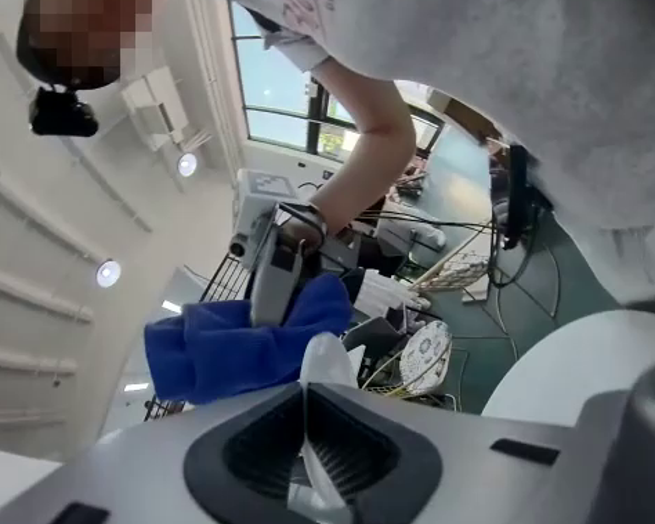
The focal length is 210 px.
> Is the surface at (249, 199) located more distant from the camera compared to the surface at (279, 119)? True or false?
false
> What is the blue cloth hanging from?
The grey device at the person's hand.
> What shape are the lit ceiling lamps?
The lit ceiling lamps look round.
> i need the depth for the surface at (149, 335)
0.09 m
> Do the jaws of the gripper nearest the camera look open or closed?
They look closed or nearly closed.
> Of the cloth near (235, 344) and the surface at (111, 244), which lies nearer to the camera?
the cloth near (235, 344)
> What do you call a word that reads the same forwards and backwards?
A word that reads the same in both directions is called a palindrome.
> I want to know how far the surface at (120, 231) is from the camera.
3.64 m
